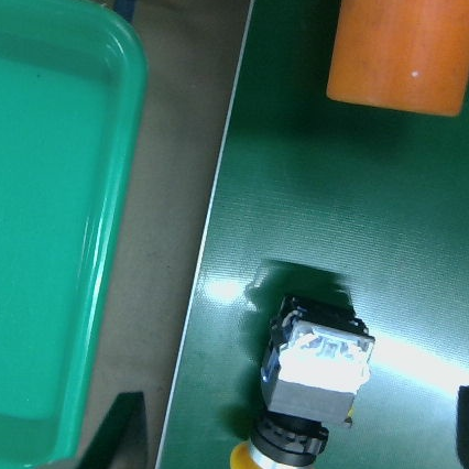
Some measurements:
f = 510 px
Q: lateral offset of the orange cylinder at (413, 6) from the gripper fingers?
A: 0.032 metres to the right
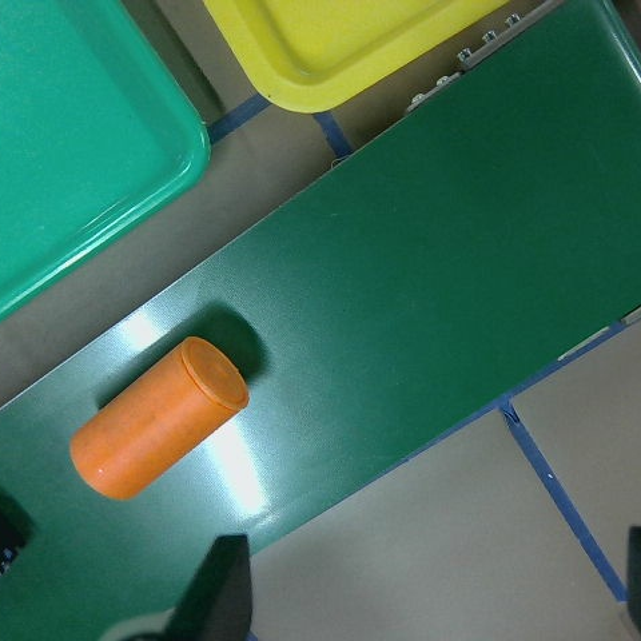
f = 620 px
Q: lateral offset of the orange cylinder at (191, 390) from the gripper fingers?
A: 0.110 metres to the left
